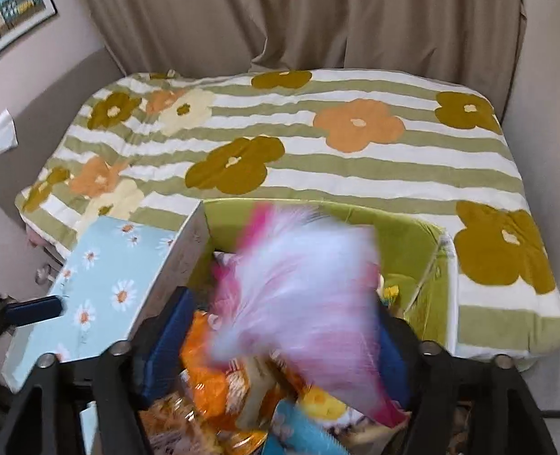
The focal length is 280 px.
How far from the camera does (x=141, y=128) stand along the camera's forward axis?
109.4 cm

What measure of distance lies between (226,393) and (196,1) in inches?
59.96

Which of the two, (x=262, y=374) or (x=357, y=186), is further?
(x=357, y=186)

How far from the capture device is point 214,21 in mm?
1078

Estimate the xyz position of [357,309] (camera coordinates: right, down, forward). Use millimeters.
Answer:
(26, 28, 88)

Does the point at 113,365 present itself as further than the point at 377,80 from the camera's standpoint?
No

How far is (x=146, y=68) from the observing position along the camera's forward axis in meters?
1.357

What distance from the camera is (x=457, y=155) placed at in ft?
2.097

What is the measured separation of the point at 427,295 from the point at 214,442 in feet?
0.743

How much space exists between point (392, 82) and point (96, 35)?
1.716 metres

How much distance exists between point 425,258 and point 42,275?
5.290ft

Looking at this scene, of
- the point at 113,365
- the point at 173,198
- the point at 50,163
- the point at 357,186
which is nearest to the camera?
the point at 113,365

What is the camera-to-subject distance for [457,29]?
0.738 metres

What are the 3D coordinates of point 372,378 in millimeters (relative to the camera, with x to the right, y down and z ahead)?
(35, 58, 90)

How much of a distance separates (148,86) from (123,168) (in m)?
0.641

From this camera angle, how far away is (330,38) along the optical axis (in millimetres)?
1041

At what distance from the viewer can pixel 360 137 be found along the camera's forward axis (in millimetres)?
761

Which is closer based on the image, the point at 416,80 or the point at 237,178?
the point at 237,178

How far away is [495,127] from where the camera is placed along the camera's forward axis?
664 millimetres

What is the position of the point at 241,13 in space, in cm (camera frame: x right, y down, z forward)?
(-17.6, -101.8, 102.4)

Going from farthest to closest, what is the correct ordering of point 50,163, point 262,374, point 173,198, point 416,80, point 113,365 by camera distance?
1. point 50,163
2. point 416,80
3. point 173,198
4. point 262,374
5. point 113,365

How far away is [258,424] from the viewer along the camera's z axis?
0.493 ft

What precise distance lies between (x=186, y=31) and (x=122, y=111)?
56.6 cm
